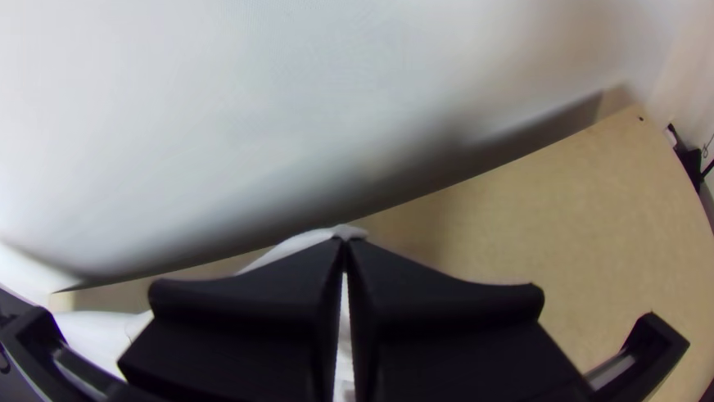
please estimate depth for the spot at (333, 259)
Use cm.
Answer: 7.7 centimeters.
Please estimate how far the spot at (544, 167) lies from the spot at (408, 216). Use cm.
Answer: 12.6 centimeters.
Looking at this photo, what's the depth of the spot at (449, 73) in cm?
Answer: 17.8 centimeters.
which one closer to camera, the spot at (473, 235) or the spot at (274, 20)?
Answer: The spot at (274, 20).
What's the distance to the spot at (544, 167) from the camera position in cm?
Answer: 19.9 centimeters.
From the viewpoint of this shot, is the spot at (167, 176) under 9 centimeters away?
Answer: Nope.
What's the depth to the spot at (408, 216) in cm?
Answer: 21.9 centimeters.
